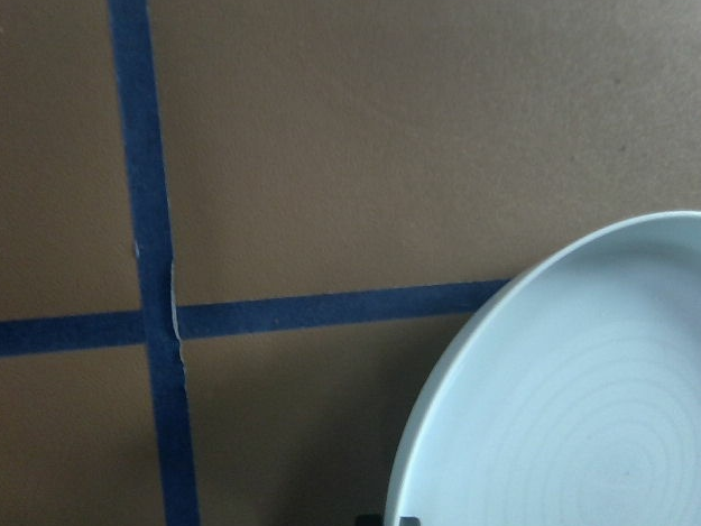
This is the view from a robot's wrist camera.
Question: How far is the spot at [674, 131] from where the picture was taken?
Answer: around 191 mm

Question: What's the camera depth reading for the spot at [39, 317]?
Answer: around 154 mm

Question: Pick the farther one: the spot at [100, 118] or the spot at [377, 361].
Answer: the spot at [377, 361]

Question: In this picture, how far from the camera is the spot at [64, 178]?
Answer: around 151 mm

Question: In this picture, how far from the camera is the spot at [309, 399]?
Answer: around 173 mm

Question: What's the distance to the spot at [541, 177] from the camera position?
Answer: around 182 mm

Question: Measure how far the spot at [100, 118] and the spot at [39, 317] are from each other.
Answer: around 61 mm

